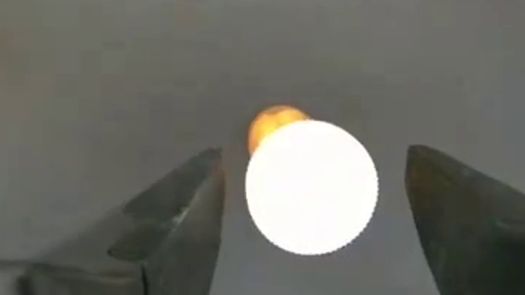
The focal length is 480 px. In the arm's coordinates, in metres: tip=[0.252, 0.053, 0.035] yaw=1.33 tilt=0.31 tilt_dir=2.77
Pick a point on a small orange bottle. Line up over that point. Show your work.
Small orange bottle: pixel (311, 202)
Going straight down, the gripper lands at: (315, 163)
Offset right in the image ≈ -0.003 m
Offset up in the image ≈ -0.004 m
Image right, in the arm's axes = (cos(yaw), sin(yaw)) = (cos(1.33), sin(1.33)) = (0.238, 0.971)
Image up, in the arm's axes = (-sin(yaw), cos(yaw)) = (-0.971, 0.238)
Move = offset right × image right + offset up × image up = -0.003 × (0.238, 0.971) + (-0.004) × (-0.971, 0.238) = (0.003, -0.004) m
Goal = tip + move = (0.252, 0.053) + (0.003, -0.004) = (0.255, 0.049) m
Length of the move = √(0.003² + (-0.004)²) = 0.005 m
Lined up already (within 0.02 m)? 0.005 < 0.02, so yes
